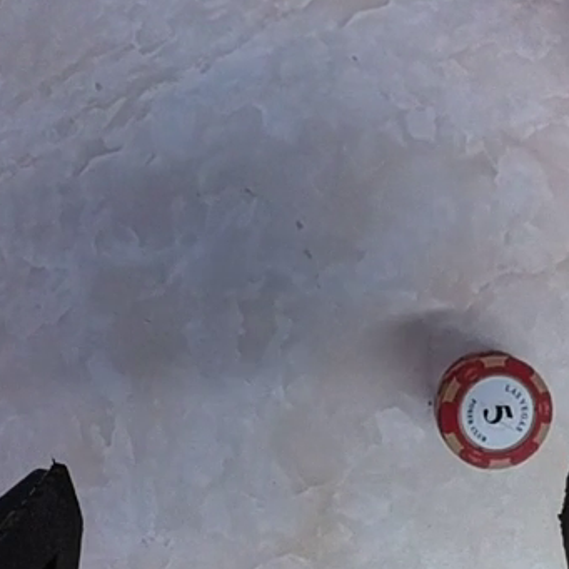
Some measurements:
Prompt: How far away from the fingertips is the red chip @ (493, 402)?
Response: About 11.4 centimeters.

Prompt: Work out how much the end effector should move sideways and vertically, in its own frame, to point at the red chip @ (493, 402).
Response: Right: 6.2 centimeters, down: 5.5 centimeters.

